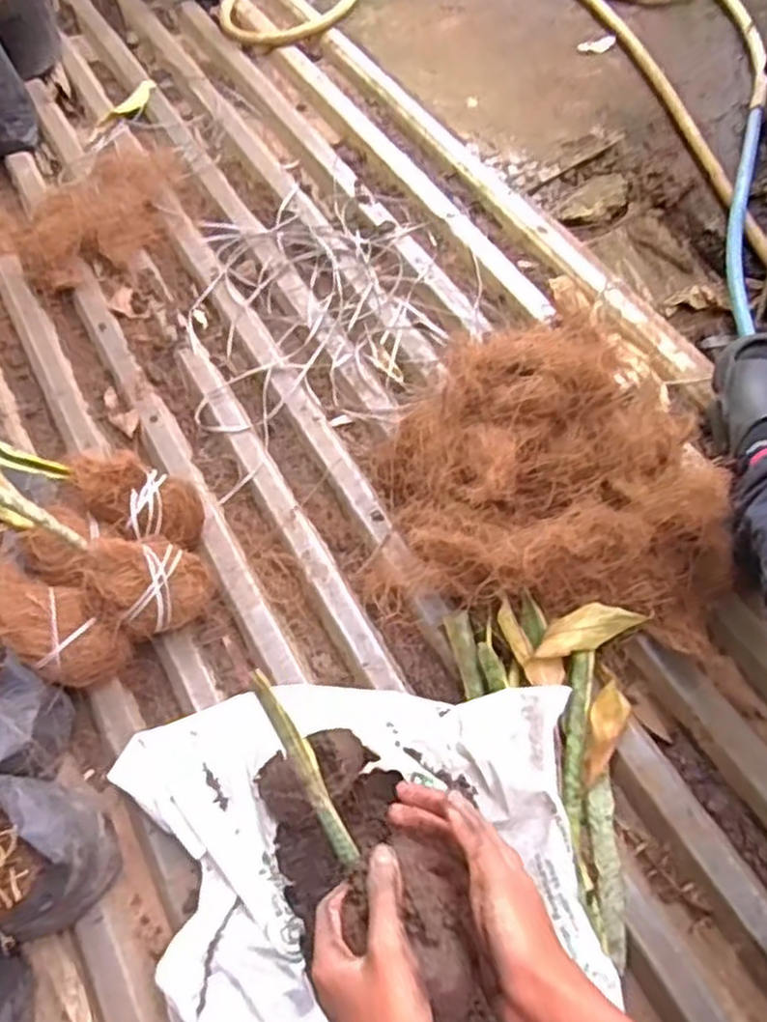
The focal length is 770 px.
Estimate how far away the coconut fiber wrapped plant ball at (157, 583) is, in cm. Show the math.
Endpoints: (84, 587), (214, 587)
True size ≈ 13.1 cm
Size in the image = 214 - 84 = 130 px
Depth = focal length × true size / size in the image = 770 × 13.1 / 130 = 77.6 cm
